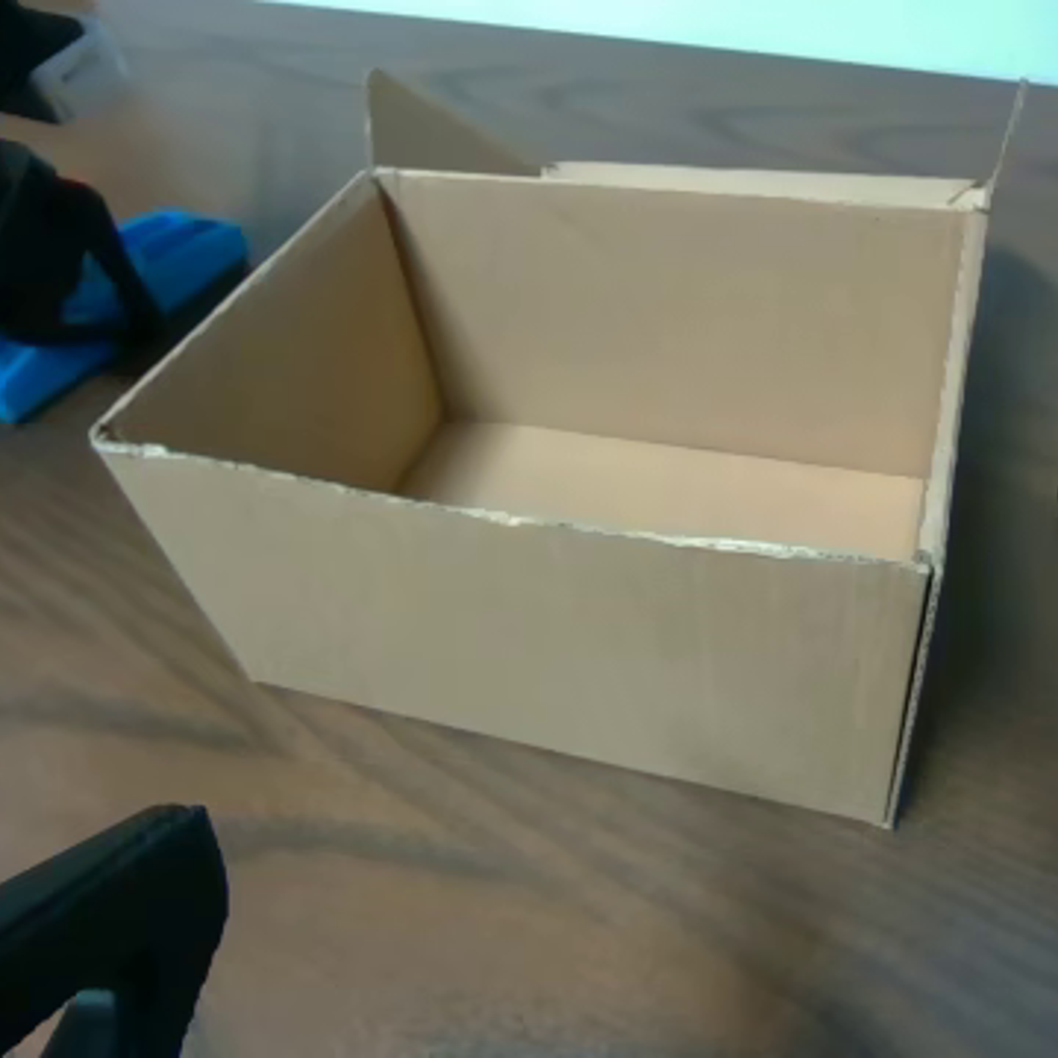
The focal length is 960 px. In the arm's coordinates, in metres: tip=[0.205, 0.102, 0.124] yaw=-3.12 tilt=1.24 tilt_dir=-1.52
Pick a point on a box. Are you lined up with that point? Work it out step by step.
Box: pixel (530, 456)
Where the gripper would land if lowered straight down: below the picture
Gap right in the picture ~ -0.058 m
Gap up in the picture ~ 0.219 m
Picture right, in the arm's axes = (cos(yaw), sin(yaw)) = (cos(-3.12), sin(-3.12)) = (-1.000, -0.022)
Picture up, in the arm's axes = (-sin(yaw), cos(yaw)) = (0.022, -1.000)
Move = gap right * picture right + gap up * picture up = -0.058 * (-1.000, -0.022) + 0.219 * (0.022, -1.000) = (0.063, -0.218) m
Target = tip + move = (0.205, 0.102) + (0.063, -0.218) = (0.268, -0.116) m
Length of the move = sqrt(0.063**2 + (-0.218)**2) = 0.227 m
Lined up (within 0.02 m)? 0.227 >= 0.02, so no
